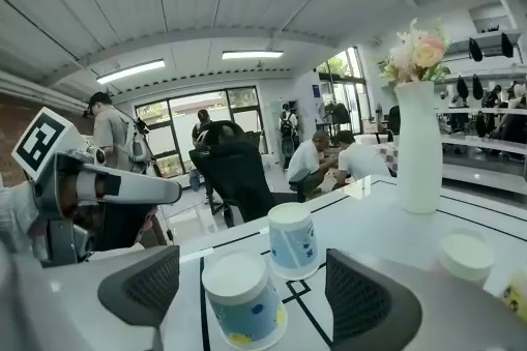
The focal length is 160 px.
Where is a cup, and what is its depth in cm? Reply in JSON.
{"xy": [294, 249], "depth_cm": 17.2}
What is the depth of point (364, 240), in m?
0.21
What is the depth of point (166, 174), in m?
4.22
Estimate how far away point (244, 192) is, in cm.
83.7
